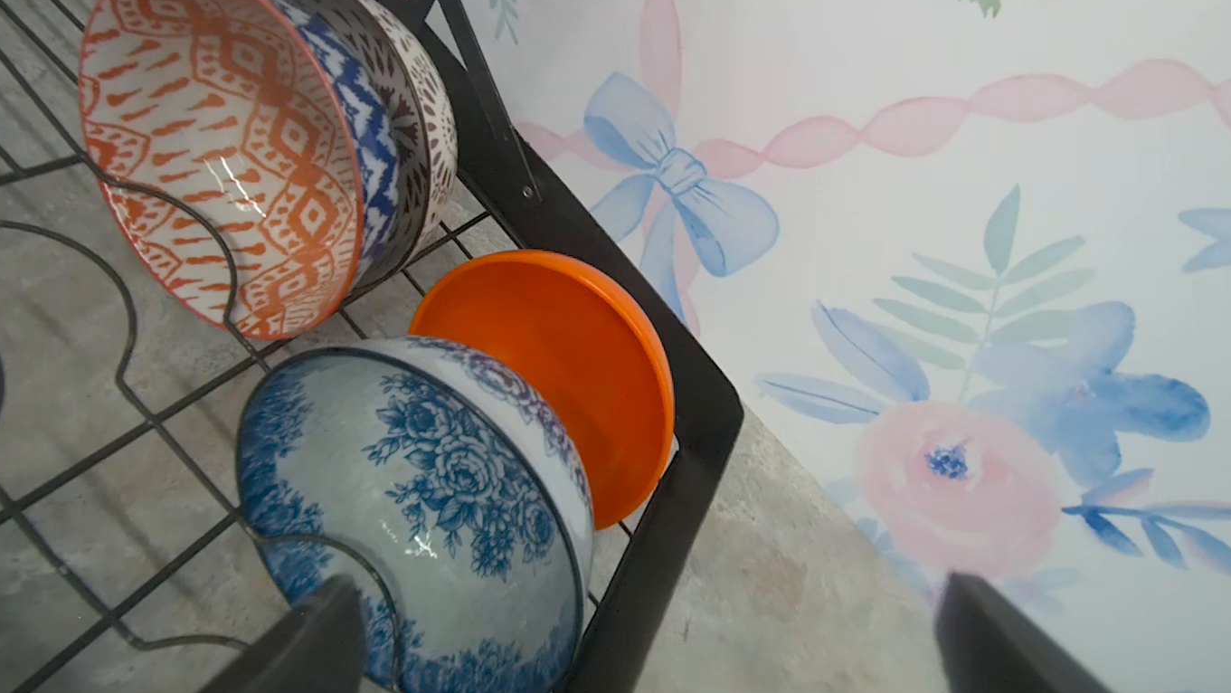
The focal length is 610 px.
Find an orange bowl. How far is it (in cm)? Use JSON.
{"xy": [573, 376], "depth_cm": 25.1}
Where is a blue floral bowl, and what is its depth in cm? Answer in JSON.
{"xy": [433, 498], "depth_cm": 21.8}
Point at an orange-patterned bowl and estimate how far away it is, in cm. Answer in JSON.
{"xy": [217, 143], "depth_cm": 24.3}
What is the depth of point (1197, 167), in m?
0.29
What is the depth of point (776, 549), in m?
0.38
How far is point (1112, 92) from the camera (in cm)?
29.2
